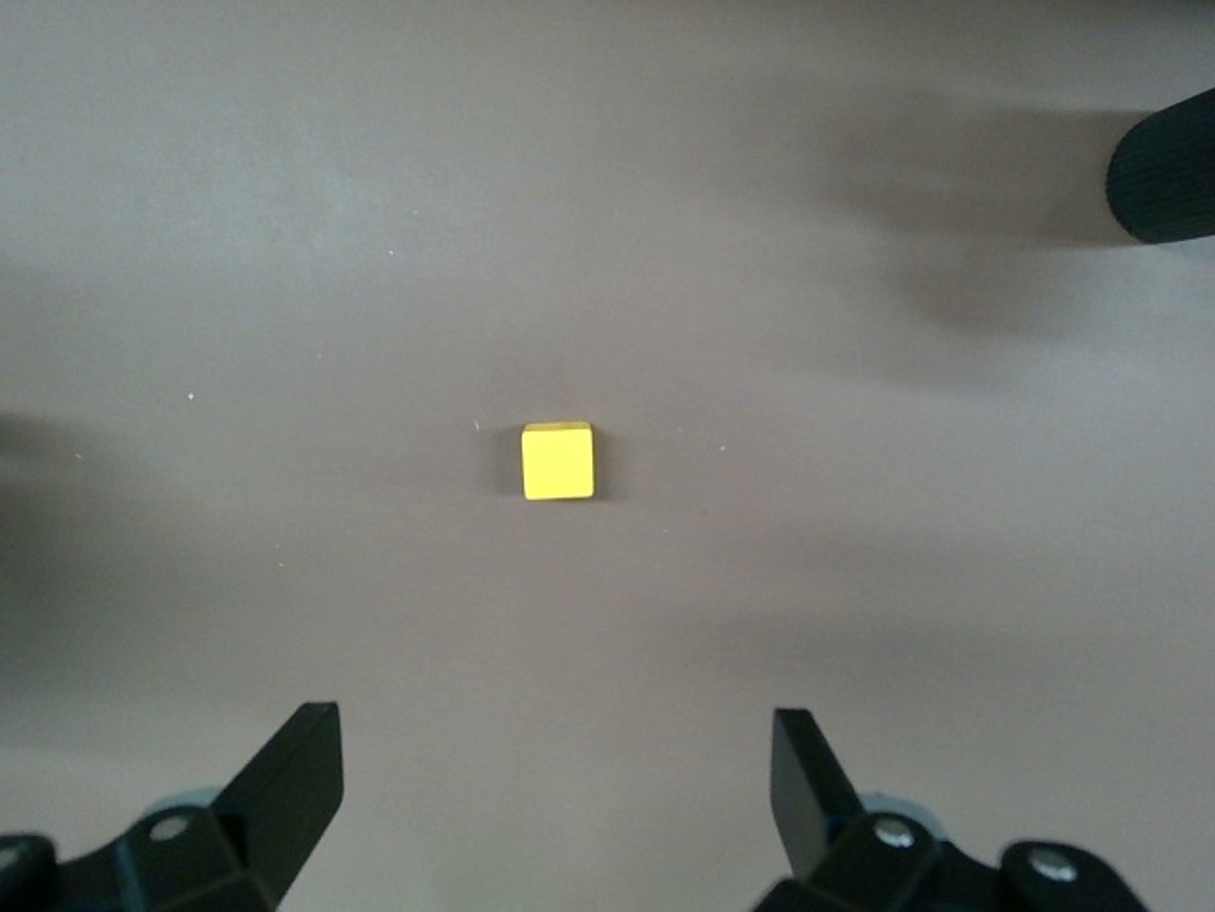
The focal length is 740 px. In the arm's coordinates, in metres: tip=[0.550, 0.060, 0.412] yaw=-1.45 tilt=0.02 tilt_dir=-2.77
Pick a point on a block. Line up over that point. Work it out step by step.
Block: pixel (560, 462)
Going straight down, the gripper lands at: (589, 475)
Gap right in the image ~ -0.021 m
Gap up in the image ~ 0.010 m
Image right, in the arm's axes = (cos(yaw), sin(yaw)) = (cos(-1.45), sin(-1.45)) = (0.121, -0.993)
Image up, in the arm's axes = (-sin(yaw), cos(yaw)) = (0.993, 0.121)
Move = gap right * image right + gap up * image up = -0.021 * (0.121, -0.993) + 0.010 * (0.993, 0.121) = (0.007, 0.022) m
New position = tip + move = (0.550, 0.060) + (0.007, 0.022) = (0.557, 0.082) m
Length of the move = sqrt(0.007**2 + 0.022**2) = 0.023 m
Lined up to begin with (within 0.02 m)? 0.023 >= 0.02, so no
